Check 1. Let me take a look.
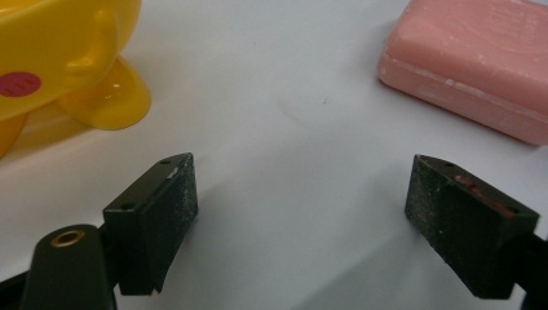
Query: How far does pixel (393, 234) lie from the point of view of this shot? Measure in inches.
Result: 3.8 inches
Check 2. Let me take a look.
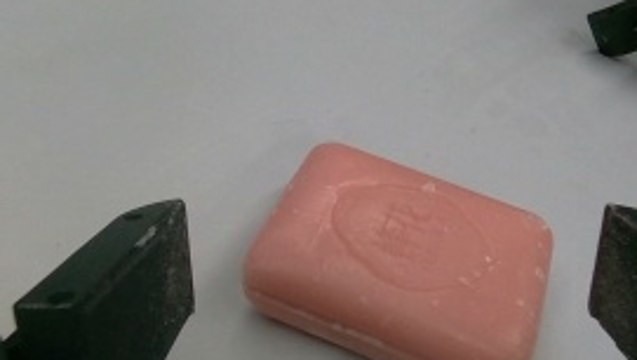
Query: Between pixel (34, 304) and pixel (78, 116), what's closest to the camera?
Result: pixel (34, 304)
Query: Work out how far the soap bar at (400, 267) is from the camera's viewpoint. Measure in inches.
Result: 5.1 inches
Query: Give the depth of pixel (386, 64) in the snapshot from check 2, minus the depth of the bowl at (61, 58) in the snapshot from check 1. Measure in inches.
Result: 5.7 inches
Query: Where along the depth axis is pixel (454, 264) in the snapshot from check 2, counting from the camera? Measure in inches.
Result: 5.2 inches
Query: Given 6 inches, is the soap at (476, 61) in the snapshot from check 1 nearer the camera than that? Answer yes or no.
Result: yes
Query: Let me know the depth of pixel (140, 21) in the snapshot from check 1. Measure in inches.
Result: 6.0 inches
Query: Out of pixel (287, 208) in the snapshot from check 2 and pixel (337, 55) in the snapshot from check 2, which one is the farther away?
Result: pixel (337, 55) in the snapshot from check 2
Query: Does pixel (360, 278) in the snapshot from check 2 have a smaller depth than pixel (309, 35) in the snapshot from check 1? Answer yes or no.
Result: yes
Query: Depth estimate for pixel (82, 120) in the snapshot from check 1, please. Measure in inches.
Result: 4.6 inches
